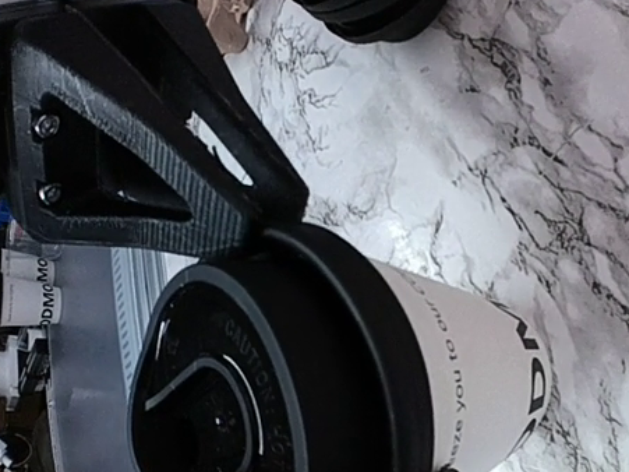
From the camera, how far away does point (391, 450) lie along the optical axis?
3.12 inches

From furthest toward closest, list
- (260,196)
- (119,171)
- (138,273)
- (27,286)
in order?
(27,286), (138,273), (119,171), (260,196)

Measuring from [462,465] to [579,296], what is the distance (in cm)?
9.1

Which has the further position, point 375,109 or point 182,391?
point 375,109

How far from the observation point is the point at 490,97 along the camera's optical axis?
7.72 inches

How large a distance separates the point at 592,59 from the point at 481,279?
0.102m

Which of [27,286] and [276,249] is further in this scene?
[27,286]

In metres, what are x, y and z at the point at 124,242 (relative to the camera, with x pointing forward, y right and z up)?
(0.121, -0.050, -0.001)

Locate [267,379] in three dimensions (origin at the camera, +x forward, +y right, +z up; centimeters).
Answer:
(8.9, -0.9, -2.7)

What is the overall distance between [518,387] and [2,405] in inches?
46.71

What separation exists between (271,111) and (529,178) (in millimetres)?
192

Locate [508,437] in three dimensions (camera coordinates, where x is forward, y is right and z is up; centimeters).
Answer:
(11.7, 5.3, -5.5)

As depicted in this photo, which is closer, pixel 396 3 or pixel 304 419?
pixel 304 419

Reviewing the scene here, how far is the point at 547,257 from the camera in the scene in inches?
6.60

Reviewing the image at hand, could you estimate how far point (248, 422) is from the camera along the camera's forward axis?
0.302ft

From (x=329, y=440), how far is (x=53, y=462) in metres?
0.854

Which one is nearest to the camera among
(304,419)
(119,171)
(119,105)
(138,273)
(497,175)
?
(304,419)

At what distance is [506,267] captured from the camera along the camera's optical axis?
0.589ft

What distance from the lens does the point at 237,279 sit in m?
0.094

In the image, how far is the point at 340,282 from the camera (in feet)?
0.297

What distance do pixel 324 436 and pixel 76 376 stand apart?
64.1 centimetres

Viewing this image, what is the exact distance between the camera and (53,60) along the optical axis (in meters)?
0.096

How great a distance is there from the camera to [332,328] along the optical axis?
88 mm
